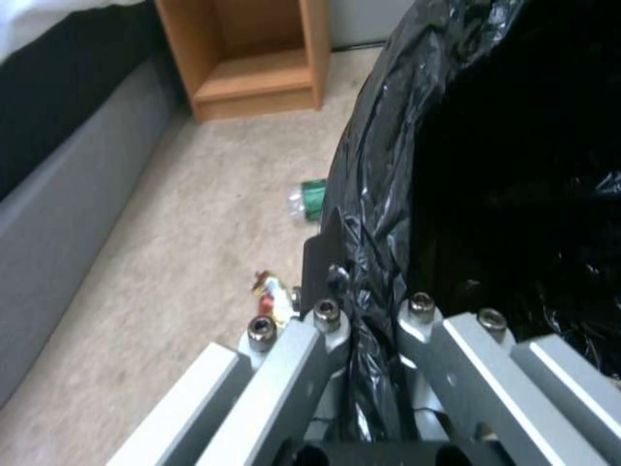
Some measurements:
Roughly how far is the spot at 101,397 from the spot at 88,437 in the actual scene? Answer in a sentence.
Between the spot at 101,397 and the spot at 88,437, the distance is 0.048 m.
Determine the distance from the spot at 103,393 to the spot at 187,310. Answer in a sentence.
Taking depth into account, the spot at 103,393 and the spot at 187,310 are 0.163 m apart.
If you measured from the camera, would the spot at 48,120 or the spot at 103,393 be closer? Answer in a sentence.
In this photo, of the spot at 48,120 and the spot at 103,393, the one closer to the camera is the spot at 103,393.
Which has the larger distance to the camera, the spot at 88,437 or the spot at 129,39? Answer in a sentence.
Comparing the spot at 88,437 with the spot at 129,39, the object at greater depth is the spot at 129,39.
What is the depth value of the spot at 187,310? Answer in a sentence.
Along the camera's viewing axis, the spot at 187,310 is 0.590 m out.
